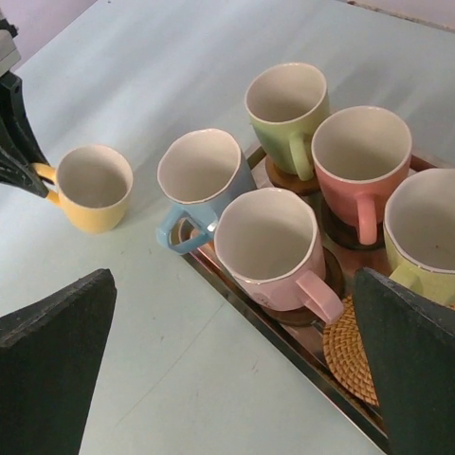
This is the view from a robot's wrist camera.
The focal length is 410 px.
Q: If the yellow cup seen at (93,175) is dragged toward the pink cup seen at (363,137), which side of the yellow cup seen at (93,175) leads, left or right?
A: Right
Q: Sideways bump of the yellow cup seen at (93,175) with the gripper: trailing edge is right or left, camera view?
A: Right
